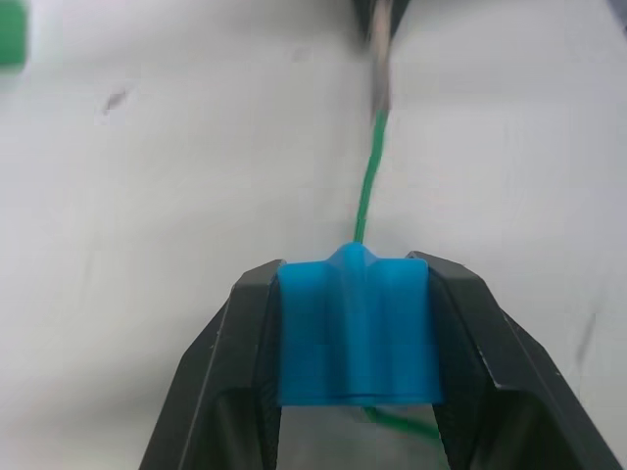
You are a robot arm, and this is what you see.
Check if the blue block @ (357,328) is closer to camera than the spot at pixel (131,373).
Yes.
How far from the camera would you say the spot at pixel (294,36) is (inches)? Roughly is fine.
Approx. 5 in.
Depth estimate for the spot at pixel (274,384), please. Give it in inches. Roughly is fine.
Approx. 3 in.
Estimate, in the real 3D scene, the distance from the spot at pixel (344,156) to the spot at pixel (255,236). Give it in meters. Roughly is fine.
Approx. 0.03 m.
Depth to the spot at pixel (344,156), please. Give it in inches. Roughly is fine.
Approx. 4 in.
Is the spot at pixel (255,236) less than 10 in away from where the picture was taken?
Yes.
